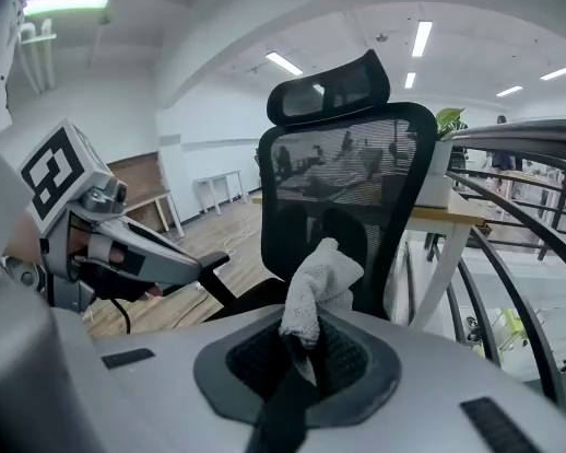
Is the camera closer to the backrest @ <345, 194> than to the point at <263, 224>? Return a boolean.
True
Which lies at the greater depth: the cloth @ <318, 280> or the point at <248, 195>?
The point at <248, 195>.
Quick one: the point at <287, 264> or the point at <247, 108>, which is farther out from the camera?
The point at <247, 108>.
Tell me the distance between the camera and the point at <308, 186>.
Approximately 43.0 cm.
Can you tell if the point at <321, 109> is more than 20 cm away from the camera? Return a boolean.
True
